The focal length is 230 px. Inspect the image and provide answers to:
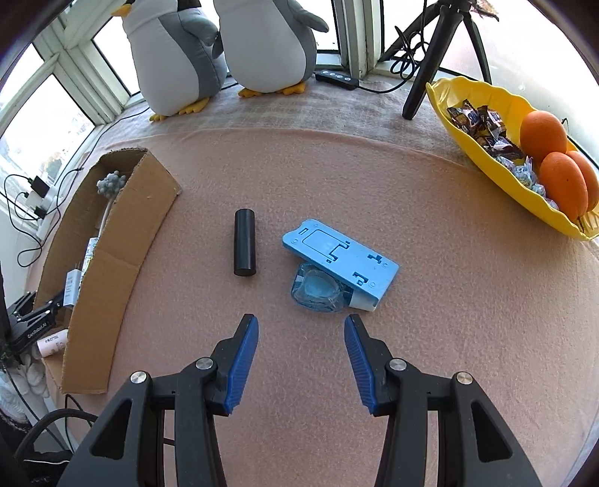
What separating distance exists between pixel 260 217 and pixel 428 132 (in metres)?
0.203

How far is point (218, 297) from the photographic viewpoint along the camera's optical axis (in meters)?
0.172

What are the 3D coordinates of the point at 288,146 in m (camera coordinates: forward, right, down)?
(0.216, -0.013, -0.116)

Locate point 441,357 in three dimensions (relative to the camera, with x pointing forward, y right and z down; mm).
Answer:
(127, 97, 67)

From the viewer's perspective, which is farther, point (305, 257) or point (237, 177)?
point (237, 177)

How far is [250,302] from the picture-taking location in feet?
0.544

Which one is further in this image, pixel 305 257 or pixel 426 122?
pixel 426 122

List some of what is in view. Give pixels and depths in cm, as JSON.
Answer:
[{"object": "black cylinder", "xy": [244, 242], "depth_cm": 16.8}, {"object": "blue plastic plate", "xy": [340, 261], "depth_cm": 14.7}]

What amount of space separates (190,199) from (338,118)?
185mm

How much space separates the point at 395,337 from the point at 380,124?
21.5cm

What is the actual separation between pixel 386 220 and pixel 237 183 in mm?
141

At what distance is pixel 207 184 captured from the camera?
21.7cm

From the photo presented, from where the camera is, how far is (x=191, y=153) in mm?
246

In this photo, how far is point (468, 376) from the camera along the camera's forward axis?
0.204ft

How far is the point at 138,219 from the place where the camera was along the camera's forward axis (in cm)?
17.6

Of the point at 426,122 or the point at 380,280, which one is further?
the point at 426,122

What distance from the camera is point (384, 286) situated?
0.444 ft

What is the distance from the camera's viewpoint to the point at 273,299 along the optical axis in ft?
0.536
